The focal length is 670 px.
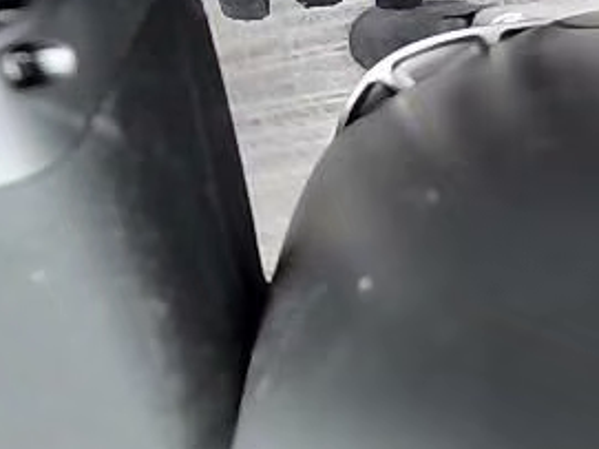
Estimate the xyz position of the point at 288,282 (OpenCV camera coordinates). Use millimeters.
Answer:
(-1, 7, 84)

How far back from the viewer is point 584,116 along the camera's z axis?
8.2 centimetres

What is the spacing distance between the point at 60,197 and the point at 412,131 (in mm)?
52

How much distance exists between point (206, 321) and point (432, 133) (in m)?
0.040

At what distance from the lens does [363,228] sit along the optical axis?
0.264 ft

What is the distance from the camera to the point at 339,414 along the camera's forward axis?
6.5 centimetres

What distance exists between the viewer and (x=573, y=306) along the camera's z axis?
0.061 metres

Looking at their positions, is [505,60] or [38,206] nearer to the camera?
[38,206]

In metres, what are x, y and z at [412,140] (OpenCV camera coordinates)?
(0.016, -0.012, 0.090)

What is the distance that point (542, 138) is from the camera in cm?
8.2

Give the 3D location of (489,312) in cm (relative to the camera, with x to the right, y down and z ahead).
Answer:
(1.8, 0.8, 6.4)

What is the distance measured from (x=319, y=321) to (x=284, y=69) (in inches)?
23.62

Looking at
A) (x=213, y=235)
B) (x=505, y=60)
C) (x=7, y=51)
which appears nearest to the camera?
(x=7, y=51)

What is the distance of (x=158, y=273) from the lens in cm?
6.3

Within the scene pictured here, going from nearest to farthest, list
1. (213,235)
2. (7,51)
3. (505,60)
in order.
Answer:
(7,51)
(213,235)
(505,60)

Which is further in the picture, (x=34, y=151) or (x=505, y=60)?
(x=505, y=60)

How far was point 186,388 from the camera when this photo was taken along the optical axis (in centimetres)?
6.9

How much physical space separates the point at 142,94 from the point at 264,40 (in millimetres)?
612

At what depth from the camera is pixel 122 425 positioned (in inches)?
2.69

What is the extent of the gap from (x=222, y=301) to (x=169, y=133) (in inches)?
0.76

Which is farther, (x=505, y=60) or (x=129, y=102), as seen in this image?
(x=505, y=60)

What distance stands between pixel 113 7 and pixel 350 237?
0.039 m

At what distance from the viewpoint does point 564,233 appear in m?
0.067
